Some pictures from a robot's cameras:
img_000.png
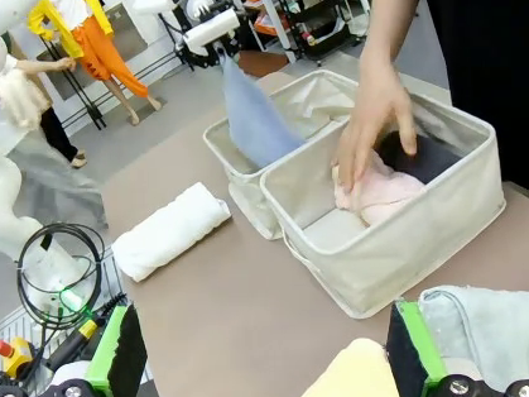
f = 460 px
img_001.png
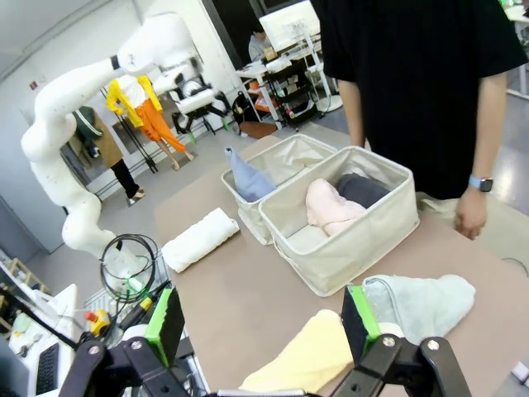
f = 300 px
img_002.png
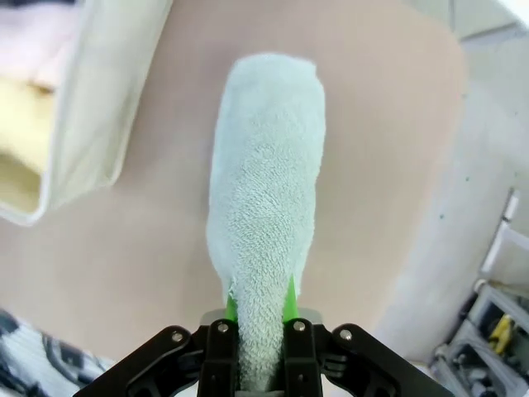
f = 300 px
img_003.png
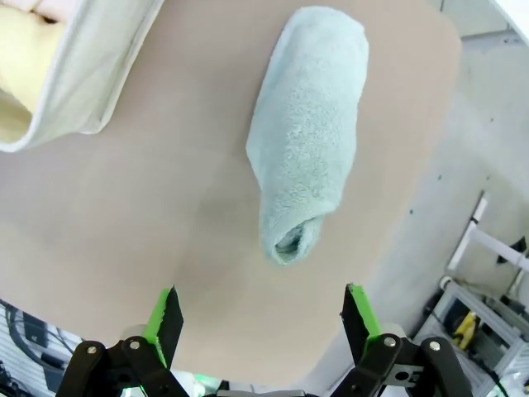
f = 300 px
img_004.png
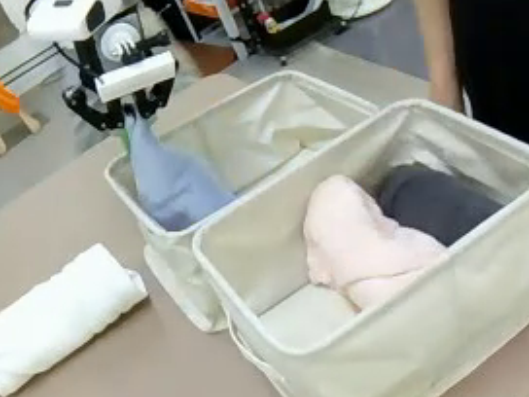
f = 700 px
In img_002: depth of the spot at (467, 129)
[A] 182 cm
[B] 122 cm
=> [B]
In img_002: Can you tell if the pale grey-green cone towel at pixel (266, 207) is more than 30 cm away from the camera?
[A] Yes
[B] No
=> [B]
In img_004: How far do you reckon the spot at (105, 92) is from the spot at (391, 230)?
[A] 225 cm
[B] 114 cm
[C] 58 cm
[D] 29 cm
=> [D]
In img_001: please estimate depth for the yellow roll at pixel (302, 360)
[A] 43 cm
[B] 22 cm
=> [A]
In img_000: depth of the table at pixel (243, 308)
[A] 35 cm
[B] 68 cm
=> [B]
